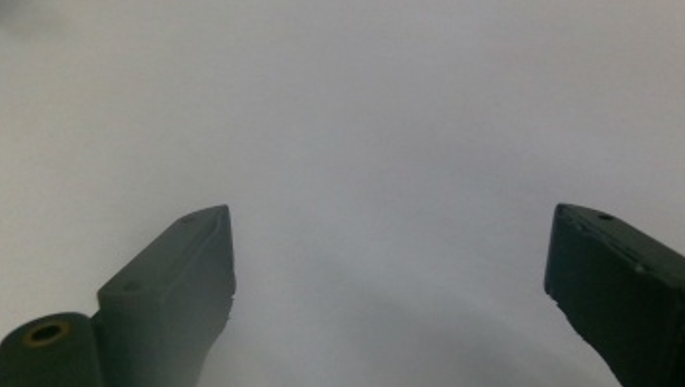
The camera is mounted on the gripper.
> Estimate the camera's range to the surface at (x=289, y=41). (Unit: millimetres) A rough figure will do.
220 mm
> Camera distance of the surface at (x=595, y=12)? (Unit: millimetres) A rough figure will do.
214 mm
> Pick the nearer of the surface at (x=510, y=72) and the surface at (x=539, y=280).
the surface at (x=539, y=280)
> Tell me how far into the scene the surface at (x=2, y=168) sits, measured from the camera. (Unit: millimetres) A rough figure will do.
184 mm
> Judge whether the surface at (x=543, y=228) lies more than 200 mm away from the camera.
no
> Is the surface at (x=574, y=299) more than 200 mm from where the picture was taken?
no
